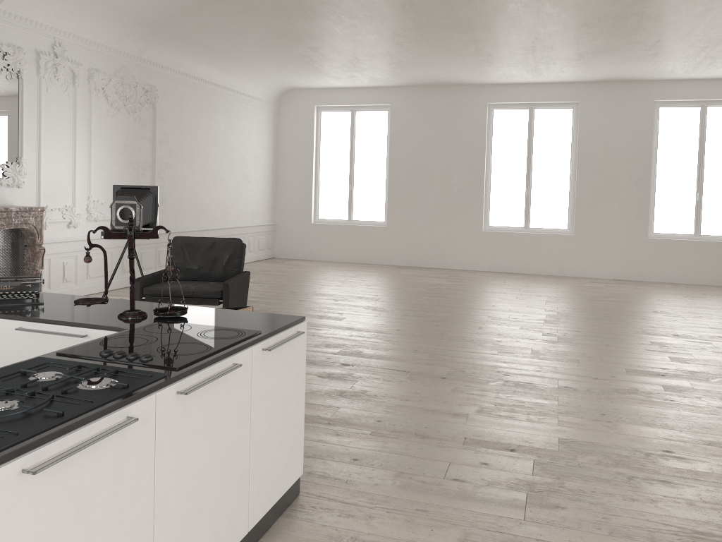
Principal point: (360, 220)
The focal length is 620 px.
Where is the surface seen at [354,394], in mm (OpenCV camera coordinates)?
(-50, 1294, 4664)

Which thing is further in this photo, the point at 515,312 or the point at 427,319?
the point at 515,312

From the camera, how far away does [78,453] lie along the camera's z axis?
1.60m

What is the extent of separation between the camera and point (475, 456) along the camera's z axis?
360 centimetres

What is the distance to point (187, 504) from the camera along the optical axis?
2099mm

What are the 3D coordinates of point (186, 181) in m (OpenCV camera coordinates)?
(-3.02, -0.68, 10.78)

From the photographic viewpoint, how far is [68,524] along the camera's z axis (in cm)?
157

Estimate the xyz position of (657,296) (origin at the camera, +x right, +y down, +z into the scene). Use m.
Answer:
(4.76, 1.21, 10.00)

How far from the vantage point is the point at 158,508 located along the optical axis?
6.36 feet

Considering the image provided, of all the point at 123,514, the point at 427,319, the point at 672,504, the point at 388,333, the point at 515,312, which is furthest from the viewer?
the point at 515,312

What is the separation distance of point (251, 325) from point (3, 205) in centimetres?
577

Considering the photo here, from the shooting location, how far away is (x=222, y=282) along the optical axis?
6.70 meters

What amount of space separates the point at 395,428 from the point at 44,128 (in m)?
6.13

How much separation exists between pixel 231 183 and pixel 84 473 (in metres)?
10.9

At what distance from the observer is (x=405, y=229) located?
13356 millimetres

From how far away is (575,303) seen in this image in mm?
9141

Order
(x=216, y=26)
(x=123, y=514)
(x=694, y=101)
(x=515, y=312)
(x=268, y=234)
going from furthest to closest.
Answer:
(x=268, y=234) → (x=694, y=101) → (x=216, y=26) → (x=515, y=312) → (x=123, y=514)

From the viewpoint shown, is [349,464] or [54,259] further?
[54,259]

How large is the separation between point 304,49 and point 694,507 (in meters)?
8.60

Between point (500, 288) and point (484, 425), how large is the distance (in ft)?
21.1

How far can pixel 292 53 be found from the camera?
10406 millimetres

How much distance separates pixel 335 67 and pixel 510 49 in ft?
10.8

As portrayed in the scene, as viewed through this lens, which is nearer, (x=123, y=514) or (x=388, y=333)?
(x=123, y=514)
